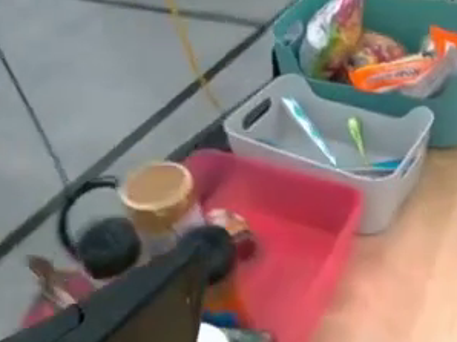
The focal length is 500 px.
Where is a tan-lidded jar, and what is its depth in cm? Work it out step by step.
Location: (157, 187)
Opposite edges: (131, 219), (192, 193)
Size in pixels = sqrt((192 - 131)^2 + (219 - 193)^2) = 66 px
True size ≈ 5.0 cm
Distance from the camera = focal length * true size / size in pixels = 500 * 5.0 / 66 = 37.9 cm
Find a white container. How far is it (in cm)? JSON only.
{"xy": [393, 138], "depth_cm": 56.2}
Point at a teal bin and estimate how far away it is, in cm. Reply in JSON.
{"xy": [399, 16], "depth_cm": 67.1}
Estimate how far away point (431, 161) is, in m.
0.58
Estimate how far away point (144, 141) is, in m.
2.08
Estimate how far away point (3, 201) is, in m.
1.84
